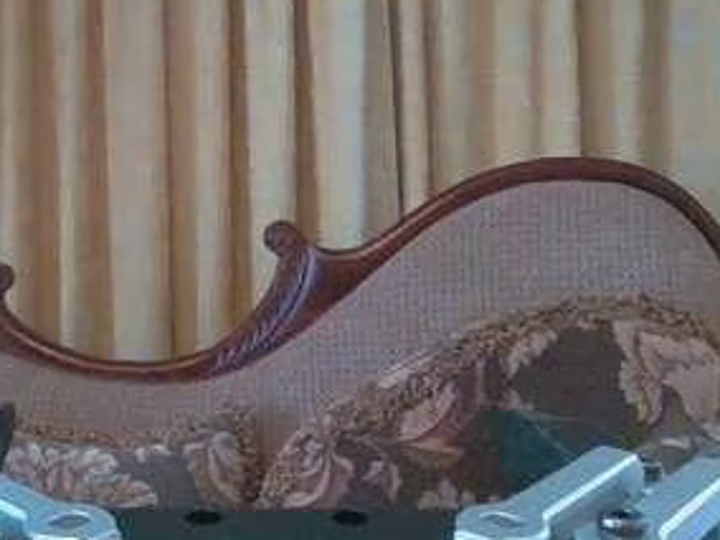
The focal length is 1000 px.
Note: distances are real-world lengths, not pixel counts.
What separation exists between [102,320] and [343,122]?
76.0cm

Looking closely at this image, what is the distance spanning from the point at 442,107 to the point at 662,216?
685 millimetres

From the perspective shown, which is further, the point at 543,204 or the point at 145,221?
the point at 145,221

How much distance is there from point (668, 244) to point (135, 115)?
48.01 inches

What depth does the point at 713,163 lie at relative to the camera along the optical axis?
2357 millimetres

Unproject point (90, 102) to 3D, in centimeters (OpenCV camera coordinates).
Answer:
(-65.0, -40.4, 231.5)

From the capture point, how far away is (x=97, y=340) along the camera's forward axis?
2383 mm

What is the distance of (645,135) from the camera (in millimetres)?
2380

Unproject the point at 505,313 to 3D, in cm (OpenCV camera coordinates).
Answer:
(24.2, 7.0, 176.4)

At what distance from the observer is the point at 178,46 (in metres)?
2.308

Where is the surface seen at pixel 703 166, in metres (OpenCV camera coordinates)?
(0.762, -0.240, 2.361)

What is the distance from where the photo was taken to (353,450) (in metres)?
1.565

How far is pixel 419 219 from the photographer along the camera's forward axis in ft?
6.082

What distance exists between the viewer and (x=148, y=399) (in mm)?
1791

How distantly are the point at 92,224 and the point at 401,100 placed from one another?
0.798 meters

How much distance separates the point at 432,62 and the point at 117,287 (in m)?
0.921

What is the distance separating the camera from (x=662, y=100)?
2373mm

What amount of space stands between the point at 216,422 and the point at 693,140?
131.4 centimetres

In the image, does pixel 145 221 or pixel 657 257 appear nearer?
pixel 657 257

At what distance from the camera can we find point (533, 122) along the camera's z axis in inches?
93.48
